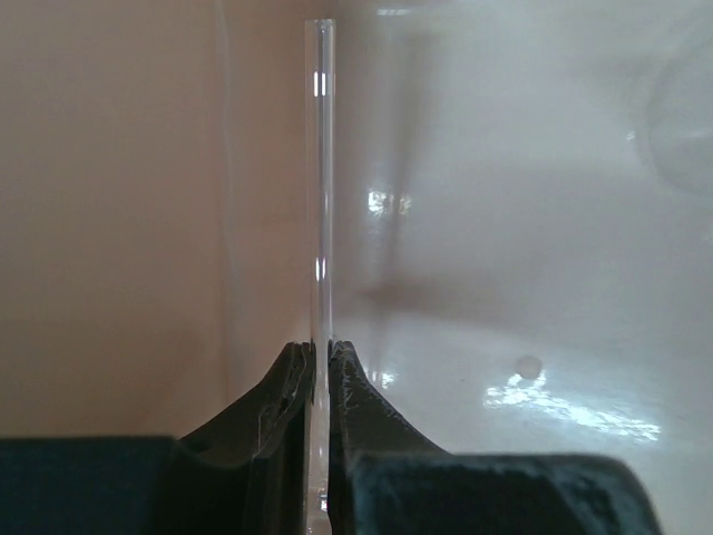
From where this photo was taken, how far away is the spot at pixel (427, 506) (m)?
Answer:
About 0.030 m.
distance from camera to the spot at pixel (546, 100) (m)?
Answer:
About 0.142 m.
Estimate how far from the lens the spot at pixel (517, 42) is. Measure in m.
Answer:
Maybe 0.141 m.
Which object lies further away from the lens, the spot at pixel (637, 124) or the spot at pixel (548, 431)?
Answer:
That's the spot at pixel (548, 431).
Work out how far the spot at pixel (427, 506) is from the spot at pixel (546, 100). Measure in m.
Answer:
0.139 m or so.
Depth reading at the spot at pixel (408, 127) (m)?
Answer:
Depth: 0.155 m.
